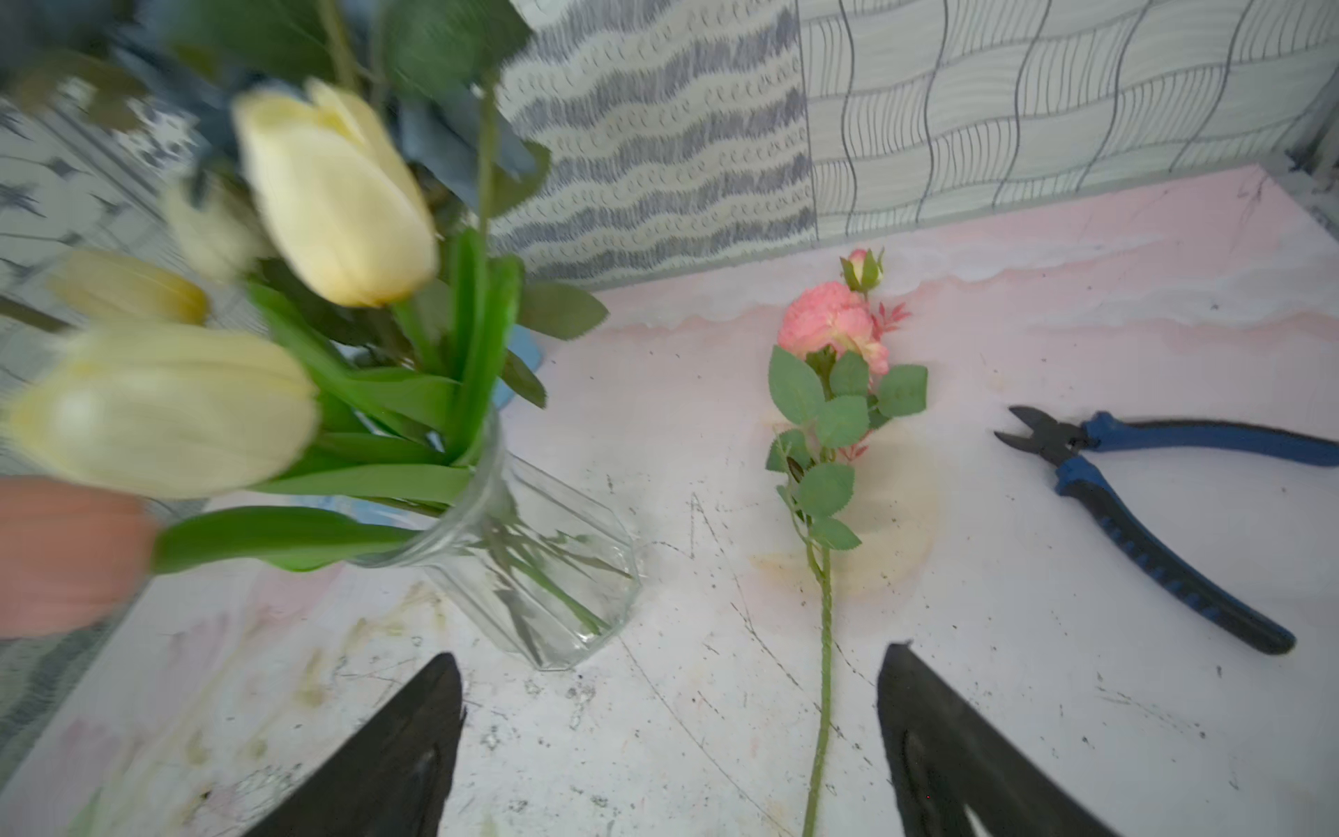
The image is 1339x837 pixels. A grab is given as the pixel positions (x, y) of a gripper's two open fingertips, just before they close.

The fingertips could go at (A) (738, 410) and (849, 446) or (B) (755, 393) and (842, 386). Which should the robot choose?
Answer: B

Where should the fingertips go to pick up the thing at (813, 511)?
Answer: [[760, 421], [870, 465]]

